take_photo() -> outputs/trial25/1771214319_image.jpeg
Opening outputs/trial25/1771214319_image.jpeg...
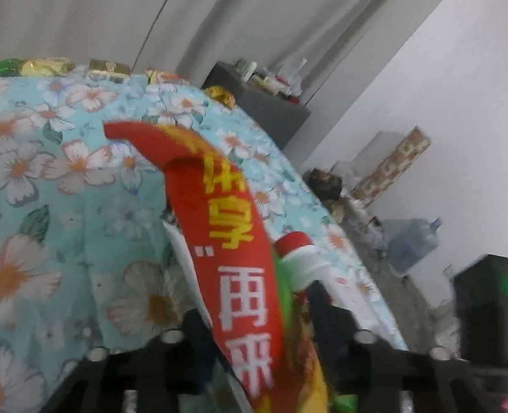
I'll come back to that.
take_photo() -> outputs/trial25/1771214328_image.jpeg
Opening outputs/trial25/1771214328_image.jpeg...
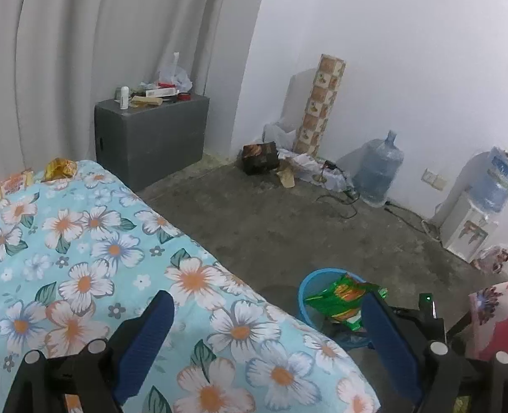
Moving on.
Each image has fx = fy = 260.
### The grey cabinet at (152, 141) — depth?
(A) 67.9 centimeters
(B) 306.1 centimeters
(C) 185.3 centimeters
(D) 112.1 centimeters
D

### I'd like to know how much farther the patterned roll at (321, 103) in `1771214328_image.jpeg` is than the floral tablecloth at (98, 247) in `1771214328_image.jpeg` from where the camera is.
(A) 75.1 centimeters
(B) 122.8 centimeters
B

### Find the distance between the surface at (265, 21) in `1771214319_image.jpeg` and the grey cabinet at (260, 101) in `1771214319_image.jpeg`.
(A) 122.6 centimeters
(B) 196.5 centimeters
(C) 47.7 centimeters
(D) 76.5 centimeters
C

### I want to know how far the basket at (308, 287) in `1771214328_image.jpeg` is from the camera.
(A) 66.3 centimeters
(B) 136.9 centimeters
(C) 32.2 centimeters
A

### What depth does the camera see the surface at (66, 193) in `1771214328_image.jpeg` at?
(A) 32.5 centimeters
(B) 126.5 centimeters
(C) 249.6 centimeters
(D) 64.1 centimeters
A

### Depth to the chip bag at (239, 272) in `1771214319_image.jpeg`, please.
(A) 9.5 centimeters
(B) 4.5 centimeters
A

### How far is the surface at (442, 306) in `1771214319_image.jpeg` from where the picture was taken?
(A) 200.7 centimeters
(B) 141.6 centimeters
B

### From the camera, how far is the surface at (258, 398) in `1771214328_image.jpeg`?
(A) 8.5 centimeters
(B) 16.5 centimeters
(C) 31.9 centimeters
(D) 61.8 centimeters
B

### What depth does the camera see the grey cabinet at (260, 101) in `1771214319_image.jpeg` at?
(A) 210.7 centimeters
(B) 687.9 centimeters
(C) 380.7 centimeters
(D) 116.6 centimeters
D

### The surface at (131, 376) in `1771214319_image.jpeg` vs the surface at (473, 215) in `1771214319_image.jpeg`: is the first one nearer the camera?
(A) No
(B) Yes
B

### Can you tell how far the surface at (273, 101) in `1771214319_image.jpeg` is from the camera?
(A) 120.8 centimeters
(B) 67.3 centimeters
A

